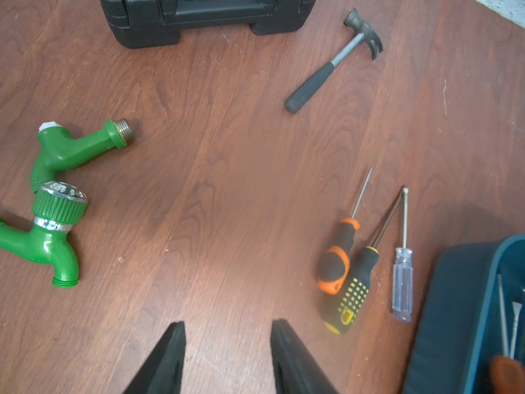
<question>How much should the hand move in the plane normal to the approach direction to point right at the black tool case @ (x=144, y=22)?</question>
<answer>0.090 m to the left / 0.138 m up</answer>
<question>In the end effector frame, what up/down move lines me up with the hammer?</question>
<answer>0.140 m up</answer>
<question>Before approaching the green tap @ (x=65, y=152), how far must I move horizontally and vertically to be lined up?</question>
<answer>0.161 m to the left / 0.029 m up</answer>
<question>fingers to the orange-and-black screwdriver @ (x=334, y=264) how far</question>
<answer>0.175 m</answer>
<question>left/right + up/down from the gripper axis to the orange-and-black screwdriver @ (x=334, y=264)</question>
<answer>0.108 m to the right / 0.074 m down</answer>
